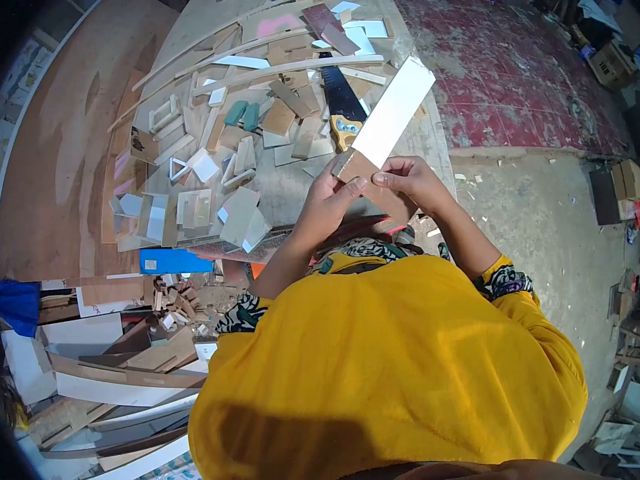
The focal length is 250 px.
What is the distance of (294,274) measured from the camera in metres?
0.347

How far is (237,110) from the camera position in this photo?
0.641m

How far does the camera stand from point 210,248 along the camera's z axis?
0.726 meters

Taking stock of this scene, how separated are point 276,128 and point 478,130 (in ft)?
3.815

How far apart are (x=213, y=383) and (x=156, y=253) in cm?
125.7

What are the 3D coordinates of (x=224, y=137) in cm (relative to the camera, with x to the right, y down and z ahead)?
(-28.5, -30.1, 64.3)

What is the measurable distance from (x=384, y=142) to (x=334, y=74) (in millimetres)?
448

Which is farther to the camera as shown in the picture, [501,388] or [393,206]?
[393,206]

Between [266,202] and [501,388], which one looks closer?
[501,388]

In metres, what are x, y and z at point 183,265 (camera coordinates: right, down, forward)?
(-0.803, 0.143, 1.282)

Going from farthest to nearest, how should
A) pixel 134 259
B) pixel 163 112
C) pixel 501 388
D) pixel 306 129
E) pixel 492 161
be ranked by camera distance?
1. pixel 492 161
2. pixel 134 259
3. pixel 163 112
4. pixel 306 129
5. pixel 501 388

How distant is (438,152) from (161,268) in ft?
4.694

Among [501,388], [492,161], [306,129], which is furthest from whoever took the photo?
[492,161]

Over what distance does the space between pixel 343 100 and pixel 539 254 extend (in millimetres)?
1508

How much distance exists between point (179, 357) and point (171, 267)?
0.543 metres

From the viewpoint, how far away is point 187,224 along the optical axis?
60.7cm

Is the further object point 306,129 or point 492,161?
point 492,161

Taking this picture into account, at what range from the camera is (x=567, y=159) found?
39.34 inches

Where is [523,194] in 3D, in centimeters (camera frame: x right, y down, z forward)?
(127.6, -30.8, 114.4)

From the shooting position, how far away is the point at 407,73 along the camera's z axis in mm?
271

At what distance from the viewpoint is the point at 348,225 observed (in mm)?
695

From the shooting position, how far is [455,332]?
181 millimetres

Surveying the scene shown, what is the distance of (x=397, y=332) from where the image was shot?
200 millimetres
